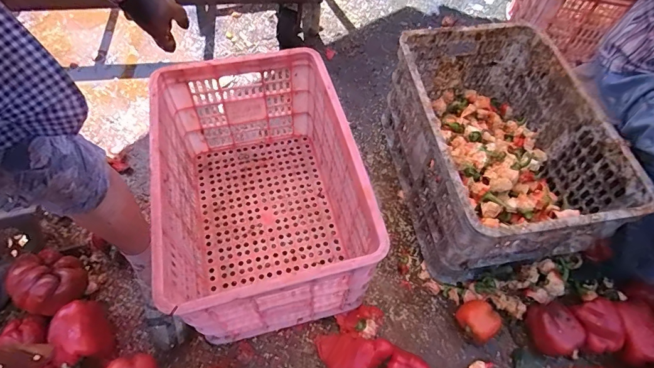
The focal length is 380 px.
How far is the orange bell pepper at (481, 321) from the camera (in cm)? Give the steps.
Opposite edges: (463, 303), (494, 335)
Actual span ~ 9.2 cm
Apparent span = sqrt((494 - 463)**2 + (335 - 303)**2) = 45 px
Depth = focal length * actual span / apparent span = 380 * 9.2 / 45 = 77.7 cm
